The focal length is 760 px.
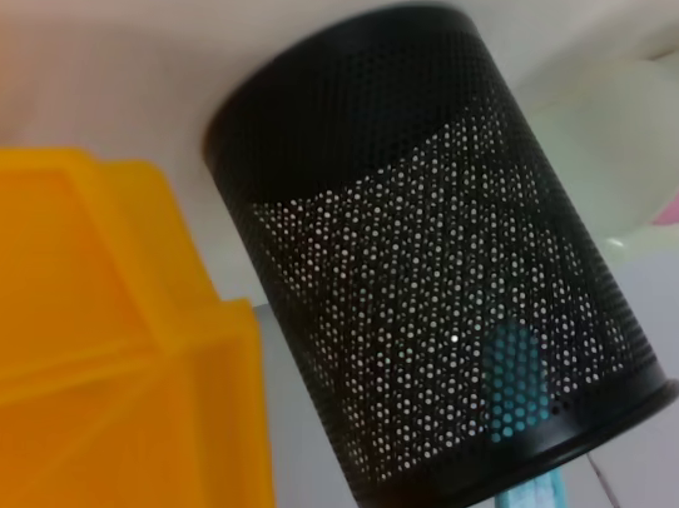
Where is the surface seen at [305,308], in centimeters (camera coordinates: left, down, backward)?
(0.8, 1.2, -17.2)

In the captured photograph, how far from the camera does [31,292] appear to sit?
0.102 meters

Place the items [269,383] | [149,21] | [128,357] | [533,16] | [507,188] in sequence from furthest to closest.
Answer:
[269,383] → [533,16] → [507,188] → [149,21] → [128,357]

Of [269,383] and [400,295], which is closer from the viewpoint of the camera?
[400,295]

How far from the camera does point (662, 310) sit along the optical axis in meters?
0.549

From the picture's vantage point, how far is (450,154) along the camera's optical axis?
0.544 feet

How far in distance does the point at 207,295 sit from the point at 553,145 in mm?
171

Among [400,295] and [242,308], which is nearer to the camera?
[242,308]

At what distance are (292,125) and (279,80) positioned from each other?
0.035 feet

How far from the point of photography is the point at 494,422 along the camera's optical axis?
14.9 centimetres

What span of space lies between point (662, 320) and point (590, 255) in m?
0.415

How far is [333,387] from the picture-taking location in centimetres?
16.9

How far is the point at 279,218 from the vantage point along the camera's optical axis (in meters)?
0.176

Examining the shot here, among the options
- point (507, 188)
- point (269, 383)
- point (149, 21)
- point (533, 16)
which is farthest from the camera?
point (269, 383)

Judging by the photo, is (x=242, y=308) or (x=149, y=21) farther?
(x=149, y=21)

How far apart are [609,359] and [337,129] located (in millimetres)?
76

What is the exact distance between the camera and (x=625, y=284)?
0.544 metres

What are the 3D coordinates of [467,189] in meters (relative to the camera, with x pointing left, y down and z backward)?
(-0.028, -0.014, -0.163)

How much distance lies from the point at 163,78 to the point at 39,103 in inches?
0.98

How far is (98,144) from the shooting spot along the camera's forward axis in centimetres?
17.4

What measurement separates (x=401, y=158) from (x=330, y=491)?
24.6 centimetres

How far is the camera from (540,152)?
0.607 feet

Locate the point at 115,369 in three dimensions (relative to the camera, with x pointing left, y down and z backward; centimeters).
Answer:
(3.0, 1.6, -10.4)
